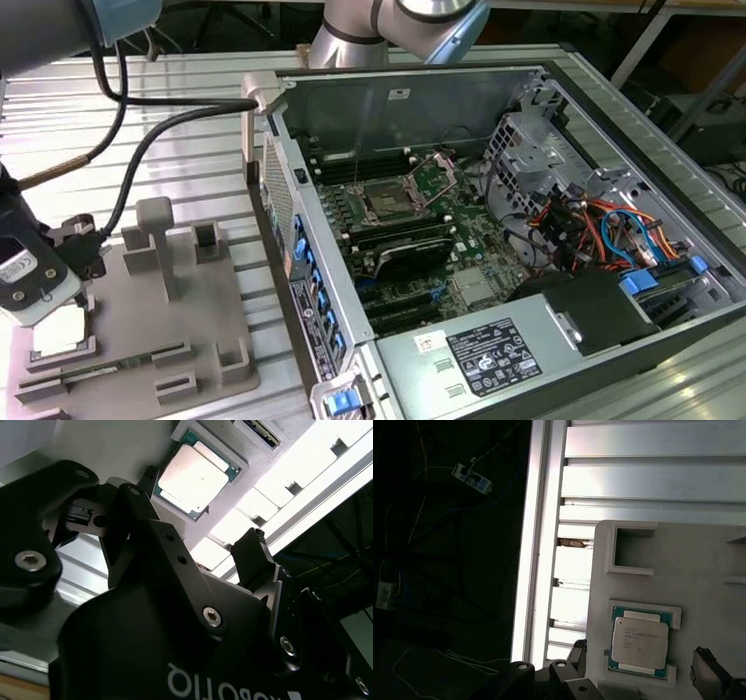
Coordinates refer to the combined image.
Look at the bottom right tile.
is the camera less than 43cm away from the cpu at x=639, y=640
Yes
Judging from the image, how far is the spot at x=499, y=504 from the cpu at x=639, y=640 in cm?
96.6
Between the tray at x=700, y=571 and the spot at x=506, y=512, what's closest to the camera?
tray at x=700, y=571
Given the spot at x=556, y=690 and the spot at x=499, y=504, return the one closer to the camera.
spot at x=556, y=690
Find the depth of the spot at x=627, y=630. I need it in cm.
18.7
